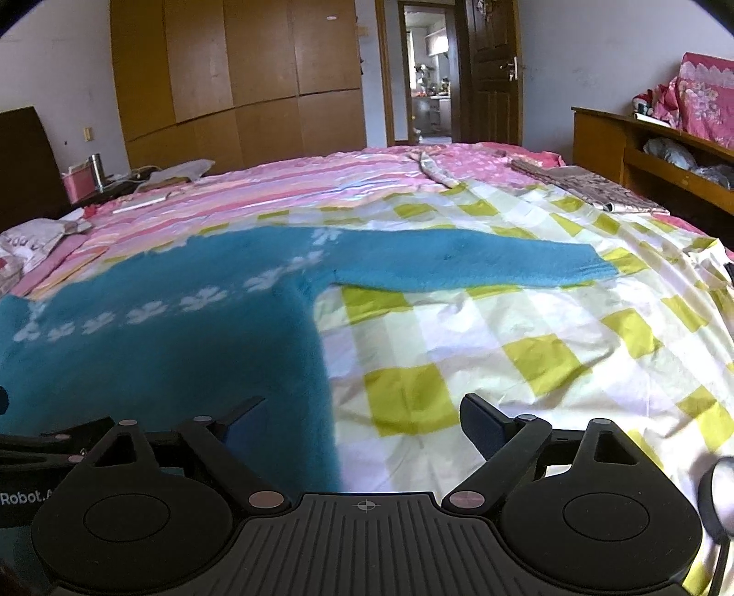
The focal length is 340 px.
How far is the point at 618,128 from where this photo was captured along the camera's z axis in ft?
3.120

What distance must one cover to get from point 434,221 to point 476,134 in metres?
2.769

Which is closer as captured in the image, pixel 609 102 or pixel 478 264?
pixel 478 264

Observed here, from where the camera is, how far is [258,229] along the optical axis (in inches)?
16.84

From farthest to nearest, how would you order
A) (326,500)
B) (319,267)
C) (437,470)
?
(319,267), (437,470), (326,500)

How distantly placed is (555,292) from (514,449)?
0.922 ft

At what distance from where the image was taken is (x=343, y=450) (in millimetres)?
193

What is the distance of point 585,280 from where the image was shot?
1.058 feet

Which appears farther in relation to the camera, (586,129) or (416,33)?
(416,33)

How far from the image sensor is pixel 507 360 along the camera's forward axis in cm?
23.9

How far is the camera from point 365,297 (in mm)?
310

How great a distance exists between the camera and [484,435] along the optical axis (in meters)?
0.117

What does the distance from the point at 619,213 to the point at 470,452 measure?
0.607 meters

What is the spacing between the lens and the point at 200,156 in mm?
1900

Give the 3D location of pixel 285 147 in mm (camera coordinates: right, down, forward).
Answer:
(-539, -1111, 2007)

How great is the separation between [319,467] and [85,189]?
1.757 m

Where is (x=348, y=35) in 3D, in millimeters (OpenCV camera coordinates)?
(-120, -1807, 1644)

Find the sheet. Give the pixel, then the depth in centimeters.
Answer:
(527, 357), 23.9 centimeters

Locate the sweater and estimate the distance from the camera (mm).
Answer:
[193, 348], 257 mm
